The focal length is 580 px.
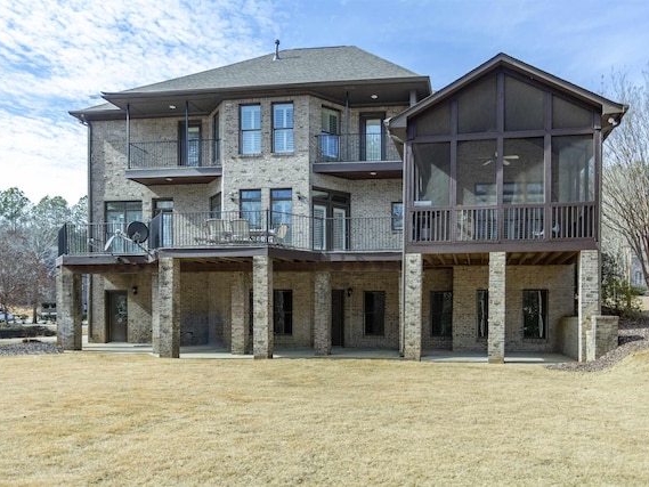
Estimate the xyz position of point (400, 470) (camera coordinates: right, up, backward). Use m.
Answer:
(0.82, -2.44, -6.18)

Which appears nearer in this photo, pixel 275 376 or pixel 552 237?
pixel 275 376

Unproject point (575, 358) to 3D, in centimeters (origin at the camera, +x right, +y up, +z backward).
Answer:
(699, -321, -1602)

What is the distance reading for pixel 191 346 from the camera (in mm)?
21161

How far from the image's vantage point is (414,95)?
61.5 feet

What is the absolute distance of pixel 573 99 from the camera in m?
15.3

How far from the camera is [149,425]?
8096 mm

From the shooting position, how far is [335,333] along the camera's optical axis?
67.0 feet

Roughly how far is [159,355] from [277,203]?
6254 mm

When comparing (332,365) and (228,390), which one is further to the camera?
(332,365)

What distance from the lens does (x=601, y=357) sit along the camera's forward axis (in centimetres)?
1424

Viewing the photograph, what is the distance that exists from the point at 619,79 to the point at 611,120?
9.97 meters

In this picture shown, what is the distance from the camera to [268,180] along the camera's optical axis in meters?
19.4

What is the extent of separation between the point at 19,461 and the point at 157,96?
1499 cm

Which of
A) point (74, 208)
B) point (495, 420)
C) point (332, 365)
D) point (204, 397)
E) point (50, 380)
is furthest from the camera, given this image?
point (74, 208)

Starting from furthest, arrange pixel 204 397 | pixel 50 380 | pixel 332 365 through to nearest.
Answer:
1. pixel 332 365
2. pixel 50 380
3. pixel 204 397

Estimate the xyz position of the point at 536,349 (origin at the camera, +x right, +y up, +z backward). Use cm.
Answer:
(691, -345, -1874)

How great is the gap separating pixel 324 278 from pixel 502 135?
6728mm

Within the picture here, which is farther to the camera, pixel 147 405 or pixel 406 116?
pixel 406 116

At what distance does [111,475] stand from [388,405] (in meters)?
4.77

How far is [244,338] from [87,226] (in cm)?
695

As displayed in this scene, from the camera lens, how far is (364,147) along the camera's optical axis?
20014mm

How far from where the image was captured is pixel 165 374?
1321 centimetres
